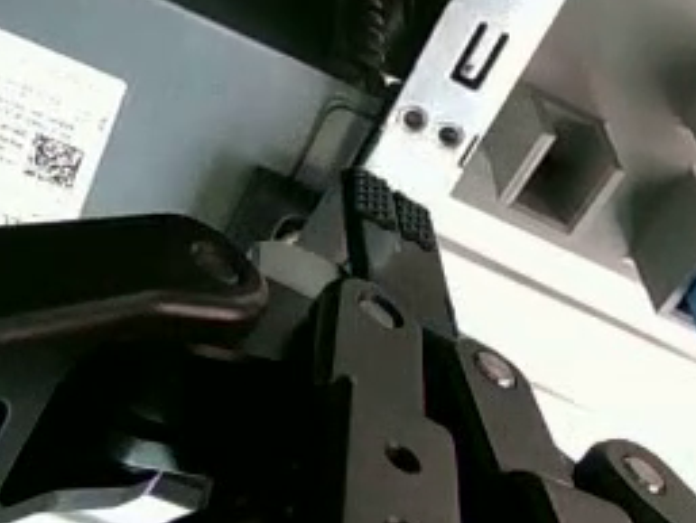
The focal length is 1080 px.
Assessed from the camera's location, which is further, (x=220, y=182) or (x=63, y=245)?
(x=220, y=182)

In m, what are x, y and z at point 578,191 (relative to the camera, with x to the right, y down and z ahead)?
(0.074, -0.022, 0.351)

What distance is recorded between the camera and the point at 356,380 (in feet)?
0.340

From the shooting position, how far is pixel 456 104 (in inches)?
7.42

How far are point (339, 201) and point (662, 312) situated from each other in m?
0.234

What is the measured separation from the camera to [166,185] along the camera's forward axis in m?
0.213

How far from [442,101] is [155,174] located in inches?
2.37

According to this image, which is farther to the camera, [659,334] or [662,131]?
[659,334]

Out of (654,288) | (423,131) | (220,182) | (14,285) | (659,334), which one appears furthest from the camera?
(659,334)

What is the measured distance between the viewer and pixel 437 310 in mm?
139

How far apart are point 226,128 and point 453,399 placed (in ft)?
0.332

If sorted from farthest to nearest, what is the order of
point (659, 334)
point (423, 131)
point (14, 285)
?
point (659, 334), point (423, 131), point (14, 285)

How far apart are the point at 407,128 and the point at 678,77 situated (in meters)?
0.202

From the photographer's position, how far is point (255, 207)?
0.206 m

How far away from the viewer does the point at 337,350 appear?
112 millimetres

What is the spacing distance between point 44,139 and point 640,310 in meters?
0.274

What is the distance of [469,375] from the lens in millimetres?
123

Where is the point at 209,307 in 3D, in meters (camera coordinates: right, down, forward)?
(-0.014, 0.005, 0.110)

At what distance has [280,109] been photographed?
20.5 centimetres

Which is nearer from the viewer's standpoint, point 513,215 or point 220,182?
point 220,182

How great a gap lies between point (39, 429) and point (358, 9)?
16.2 centimetres

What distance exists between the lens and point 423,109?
189 millimetres

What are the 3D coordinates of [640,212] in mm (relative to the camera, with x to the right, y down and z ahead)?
(104, -17, 389)
